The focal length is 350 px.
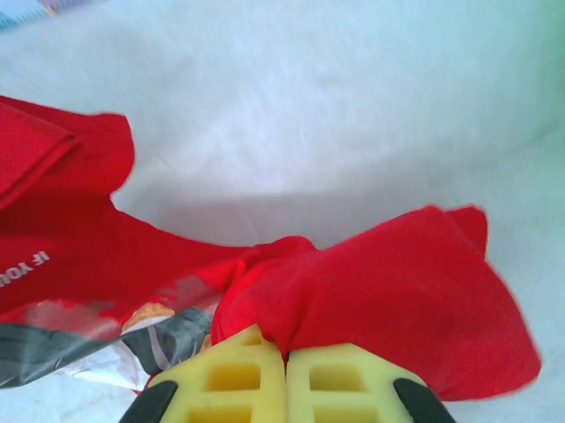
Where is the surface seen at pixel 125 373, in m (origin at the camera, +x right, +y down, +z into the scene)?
(-0.102, 0.108, 0.231)

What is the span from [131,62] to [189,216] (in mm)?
234

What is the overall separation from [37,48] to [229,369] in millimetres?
648

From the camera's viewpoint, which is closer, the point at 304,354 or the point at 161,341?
the point at 304,354

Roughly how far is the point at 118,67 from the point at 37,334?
361mm

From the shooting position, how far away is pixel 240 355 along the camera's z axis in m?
0.073

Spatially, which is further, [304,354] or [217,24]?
[217,24]

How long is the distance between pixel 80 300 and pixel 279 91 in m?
0.250

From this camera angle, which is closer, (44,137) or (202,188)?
(44,137)

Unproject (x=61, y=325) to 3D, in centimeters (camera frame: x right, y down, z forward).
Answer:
(-13.1, 6.8, 20.7)

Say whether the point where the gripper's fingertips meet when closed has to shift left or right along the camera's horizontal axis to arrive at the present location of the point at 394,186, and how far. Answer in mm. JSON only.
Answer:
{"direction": "right", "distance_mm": 93}

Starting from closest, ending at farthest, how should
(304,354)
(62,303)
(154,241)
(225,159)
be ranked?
(304,354)
(62,303)
(154,241)
(225,159)

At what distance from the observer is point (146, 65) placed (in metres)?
0.426

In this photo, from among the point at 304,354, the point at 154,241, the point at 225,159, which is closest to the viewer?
the point at 304,354

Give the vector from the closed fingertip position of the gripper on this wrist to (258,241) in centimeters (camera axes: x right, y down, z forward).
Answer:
(-2.0, -0.9, 22.6)

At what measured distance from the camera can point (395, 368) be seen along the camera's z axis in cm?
6.7

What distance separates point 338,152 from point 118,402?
1.063 feet

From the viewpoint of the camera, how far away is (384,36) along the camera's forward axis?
312 millimetres

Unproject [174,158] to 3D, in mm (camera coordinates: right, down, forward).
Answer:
(-113, -59, 377)

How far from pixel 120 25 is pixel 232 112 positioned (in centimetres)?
24.3

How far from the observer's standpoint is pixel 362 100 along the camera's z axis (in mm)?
307

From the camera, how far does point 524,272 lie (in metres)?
0.236

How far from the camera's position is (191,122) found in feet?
1.241

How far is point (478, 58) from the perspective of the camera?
0.277 meters

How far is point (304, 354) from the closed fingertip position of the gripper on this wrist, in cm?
2.1

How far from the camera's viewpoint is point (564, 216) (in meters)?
0.234

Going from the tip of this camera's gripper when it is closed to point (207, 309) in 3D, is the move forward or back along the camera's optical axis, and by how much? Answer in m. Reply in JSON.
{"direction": "forward", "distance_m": 0.150}
